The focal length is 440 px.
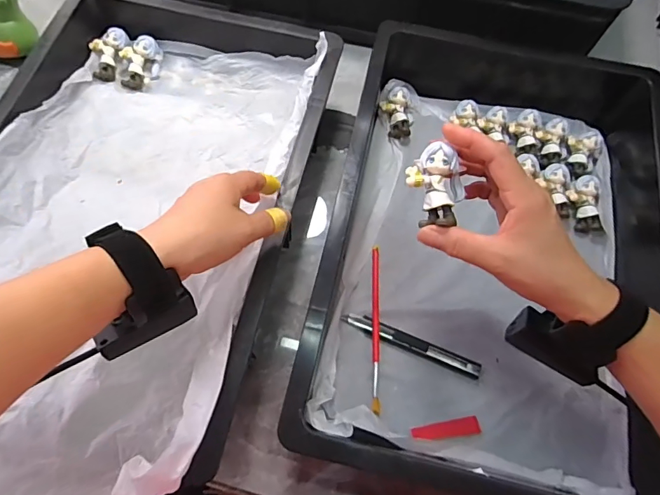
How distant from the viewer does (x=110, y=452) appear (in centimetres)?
30.7

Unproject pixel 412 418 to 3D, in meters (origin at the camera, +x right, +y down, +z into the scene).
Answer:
(0.076, 0.156, 0.410)

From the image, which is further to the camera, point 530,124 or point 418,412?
point 530,124

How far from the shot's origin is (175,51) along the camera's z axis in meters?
0.519

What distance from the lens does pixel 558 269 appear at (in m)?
0.296

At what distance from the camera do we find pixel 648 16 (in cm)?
58.3

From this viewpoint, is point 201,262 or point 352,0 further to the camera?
point 352,0

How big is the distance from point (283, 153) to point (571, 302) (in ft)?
0.898

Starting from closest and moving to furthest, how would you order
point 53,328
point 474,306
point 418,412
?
point 53,328
point 418,412
point 474,306

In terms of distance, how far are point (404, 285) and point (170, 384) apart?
244mm

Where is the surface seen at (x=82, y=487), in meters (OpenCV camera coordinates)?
(-0.172, 0.166, 0.305)

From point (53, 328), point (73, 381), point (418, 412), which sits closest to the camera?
point (53, 328)

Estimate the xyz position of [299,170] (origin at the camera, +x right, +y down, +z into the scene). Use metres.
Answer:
(-0.028, -0.072, 0.404)

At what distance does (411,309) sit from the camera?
448mm

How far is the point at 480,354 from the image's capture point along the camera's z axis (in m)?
0.434

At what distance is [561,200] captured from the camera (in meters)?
0.475

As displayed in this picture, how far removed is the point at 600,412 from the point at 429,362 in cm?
15.3

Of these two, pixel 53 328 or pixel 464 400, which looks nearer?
pixel 53 328

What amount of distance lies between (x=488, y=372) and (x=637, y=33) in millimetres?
504

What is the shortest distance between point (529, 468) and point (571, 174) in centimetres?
30.8

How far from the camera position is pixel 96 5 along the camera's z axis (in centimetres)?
48.2

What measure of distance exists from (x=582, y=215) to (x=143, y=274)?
1.443 feet

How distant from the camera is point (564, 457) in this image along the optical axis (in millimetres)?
392
